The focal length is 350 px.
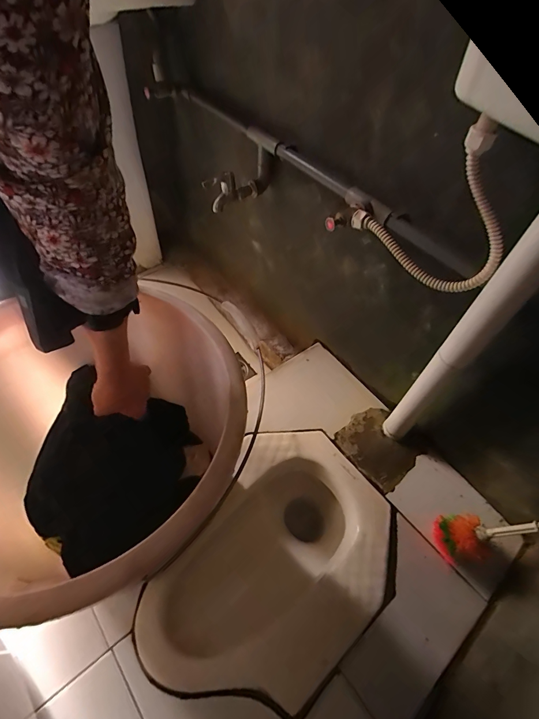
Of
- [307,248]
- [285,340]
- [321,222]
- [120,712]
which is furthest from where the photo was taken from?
[285,340]

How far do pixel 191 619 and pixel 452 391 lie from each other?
584mm

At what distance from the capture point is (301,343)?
3.241 feet

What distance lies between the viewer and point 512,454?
60.8cm

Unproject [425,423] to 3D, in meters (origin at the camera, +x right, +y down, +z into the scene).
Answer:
(0.320, 0.132, 0.727)

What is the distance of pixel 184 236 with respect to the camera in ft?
3.936

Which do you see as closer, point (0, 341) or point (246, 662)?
point (0, 341)

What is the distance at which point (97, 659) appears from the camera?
0.509 metres

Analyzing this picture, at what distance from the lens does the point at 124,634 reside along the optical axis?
52.8 centimetres

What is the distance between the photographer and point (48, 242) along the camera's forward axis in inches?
11.53

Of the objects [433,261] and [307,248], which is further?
[307,248]

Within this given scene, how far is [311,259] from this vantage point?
0.821 meters

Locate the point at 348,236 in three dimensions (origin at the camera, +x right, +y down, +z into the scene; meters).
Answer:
(0.152, -0.236, 0.681)

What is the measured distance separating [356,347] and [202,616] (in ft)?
1.949

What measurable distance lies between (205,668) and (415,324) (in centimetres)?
63.5

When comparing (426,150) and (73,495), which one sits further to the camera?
(73,495)

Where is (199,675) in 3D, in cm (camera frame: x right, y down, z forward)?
(-10.2, 46.0, 51.5)

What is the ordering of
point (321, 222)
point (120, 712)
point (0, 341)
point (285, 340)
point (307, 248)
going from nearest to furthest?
point (0, 341)
point (120, 712)
point (321, 222)
point (307, 248)
point (285, 340)

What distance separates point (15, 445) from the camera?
0.497 meters

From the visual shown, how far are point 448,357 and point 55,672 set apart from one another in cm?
75.9

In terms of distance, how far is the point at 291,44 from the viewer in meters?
0.577

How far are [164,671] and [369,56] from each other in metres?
0.910

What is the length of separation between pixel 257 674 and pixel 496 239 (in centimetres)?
68.2
